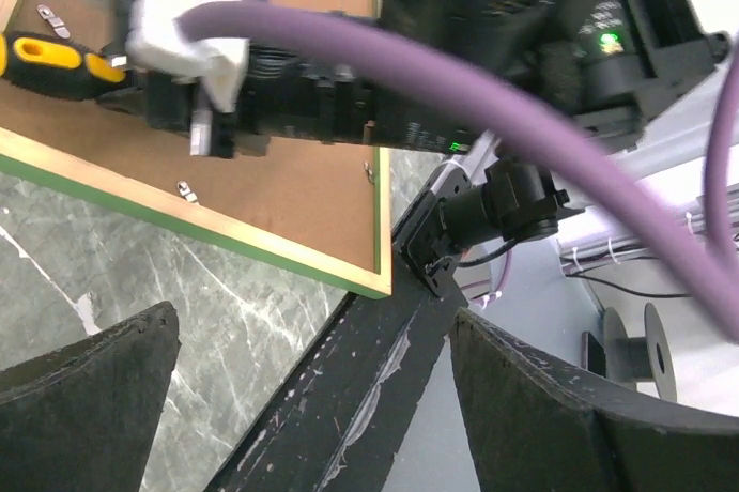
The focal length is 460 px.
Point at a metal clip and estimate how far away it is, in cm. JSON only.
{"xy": [58, 21], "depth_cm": 28.2}
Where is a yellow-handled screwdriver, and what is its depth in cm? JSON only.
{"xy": [42, 63], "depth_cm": 22.2}
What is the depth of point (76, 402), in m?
0.09
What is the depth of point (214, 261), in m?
0.33
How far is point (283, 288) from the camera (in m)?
0.36
